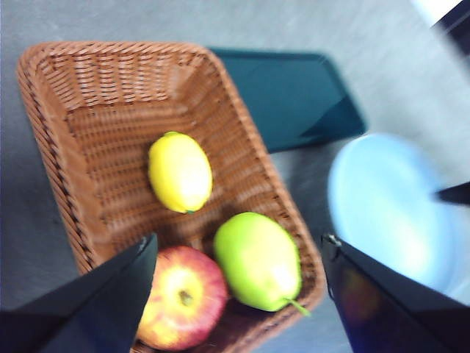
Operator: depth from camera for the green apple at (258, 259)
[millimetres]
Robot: 273
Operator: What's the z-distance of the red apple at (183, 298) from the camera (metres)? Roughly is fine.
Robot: 0.24
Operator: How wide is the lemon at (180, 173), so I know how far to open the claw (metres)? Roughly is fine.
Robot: 0.06
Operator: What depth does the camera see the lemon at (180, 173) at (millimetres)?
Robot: 293
